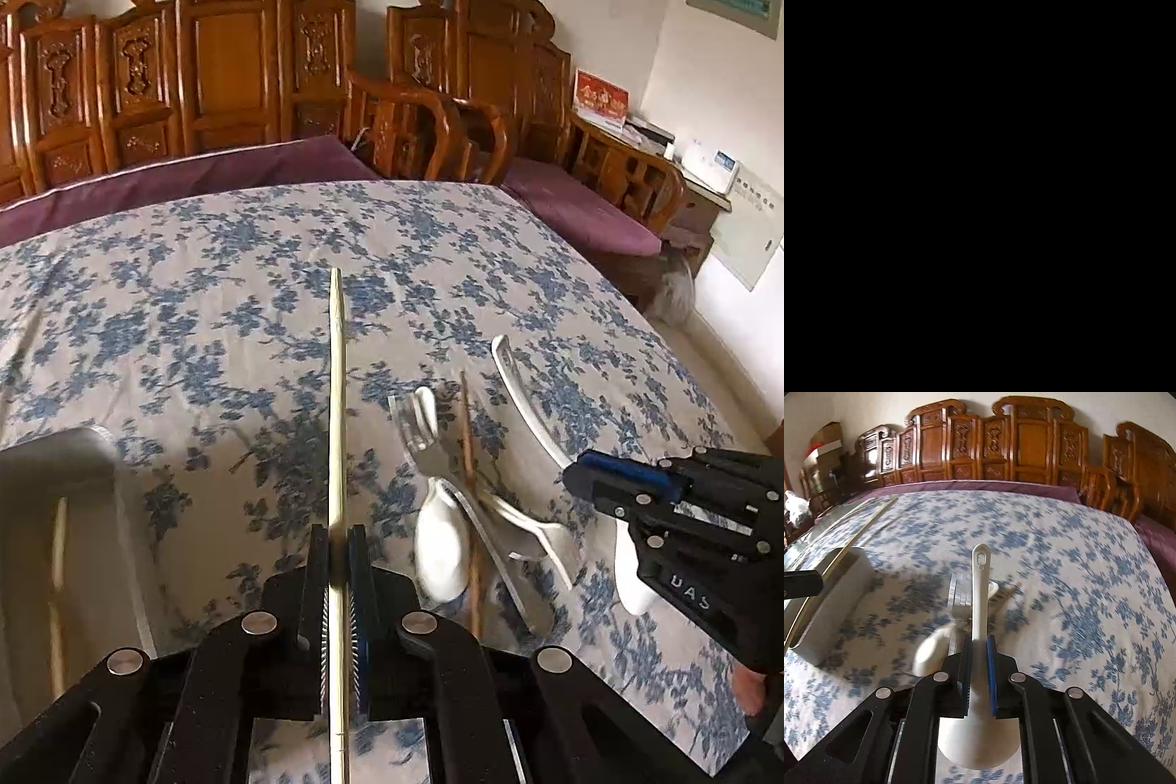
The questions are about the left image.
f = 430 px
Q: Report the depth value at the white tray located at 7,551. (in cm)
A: Maybe 17.8 centimetres.
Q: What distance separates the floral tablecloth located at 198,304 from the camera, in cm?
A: Roughly 36.3 centimetres from the viewpoint.
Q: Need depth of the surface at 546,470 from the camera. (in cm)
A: It's about 30.5 centimetres away.
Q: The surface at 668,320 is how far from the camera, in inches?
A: Looks like 59.6 inches.
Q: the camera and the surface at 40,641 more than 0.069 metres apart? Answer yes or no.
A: Yes.
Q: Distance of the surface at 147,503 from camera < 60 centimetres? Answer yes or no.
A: Yes.
